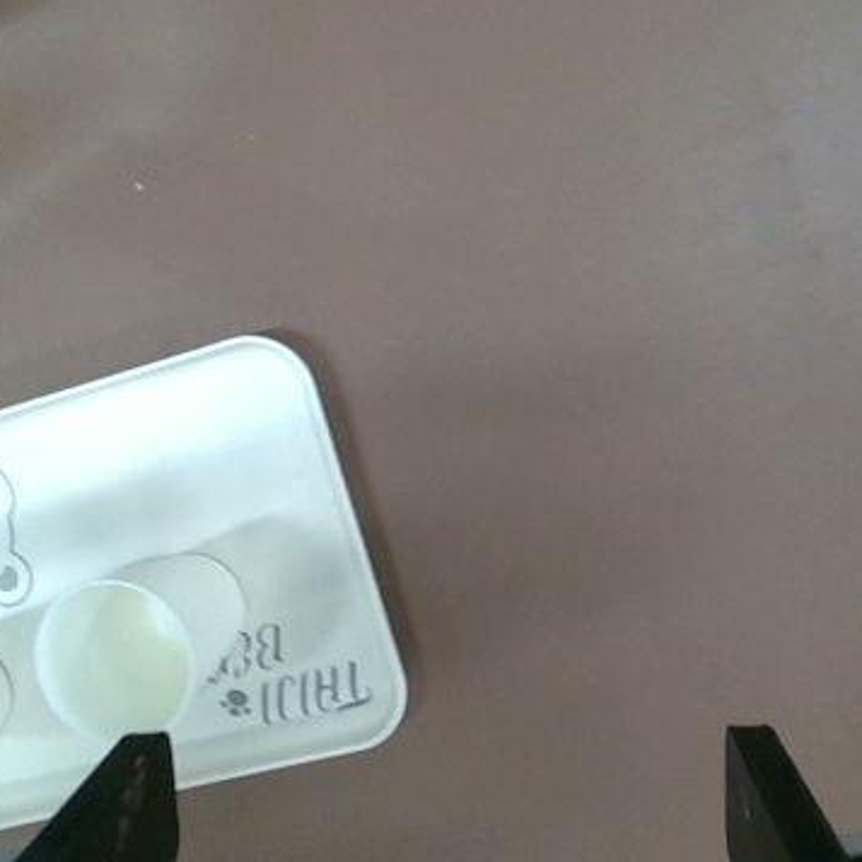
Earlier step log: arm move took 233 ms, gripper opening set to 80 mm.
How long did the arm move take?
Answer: The arm move took 233 ms.
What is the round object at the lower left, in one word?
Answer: Cup
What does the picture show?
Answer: A white tray with a white cup on it sits on a brown surface, with two dark gripper fingers at the bottom edge.
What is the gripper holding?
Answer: Nothing, it's open.
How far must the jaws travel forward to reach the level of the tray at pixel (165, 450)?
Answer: about 32.7 cm
